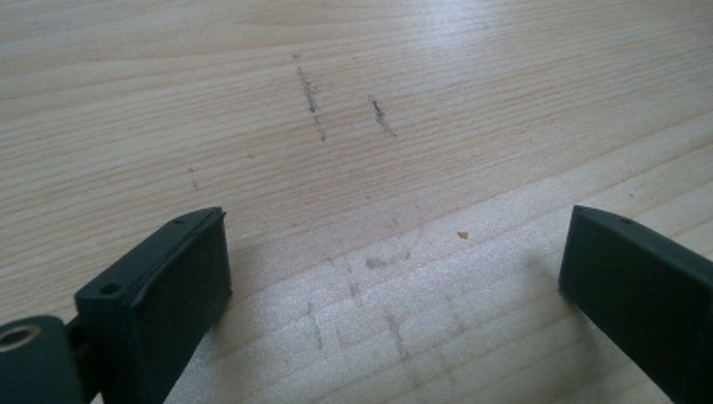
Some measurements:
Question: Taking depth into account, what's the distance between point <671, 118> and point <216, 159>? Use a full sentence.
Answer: The Euclidean distance from point <671, 118> to point <216, 159> measures 6.1 in.

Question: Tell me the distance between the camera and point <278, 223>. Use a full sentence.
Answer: The distance between the lens and point <278, 223> is 4.2 in.

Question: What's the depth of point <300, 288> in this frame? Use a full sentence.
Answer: The depth of point <300, 288> is 3.9 in.

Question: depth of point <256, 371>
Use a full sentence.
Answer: In this image, the depth of point <256, 371> is roughly 3.5 in.

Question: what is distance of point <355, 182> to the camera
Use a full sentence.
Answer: By my estimate, point <355, 182> is 4.5 in from the camera.

